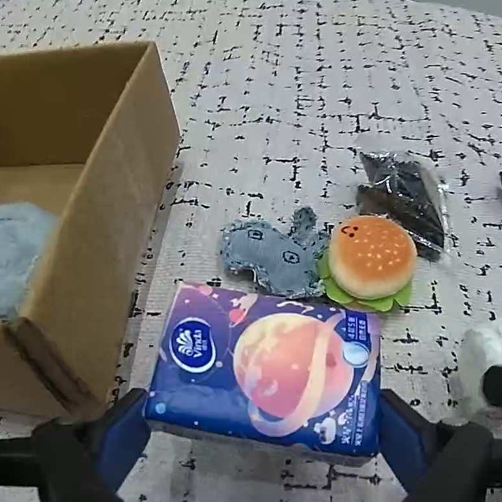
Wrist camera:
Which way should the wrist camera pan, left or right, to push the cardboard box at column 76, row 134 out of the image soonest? right
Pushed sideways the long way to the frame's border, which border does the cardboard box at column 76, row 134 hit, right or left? right
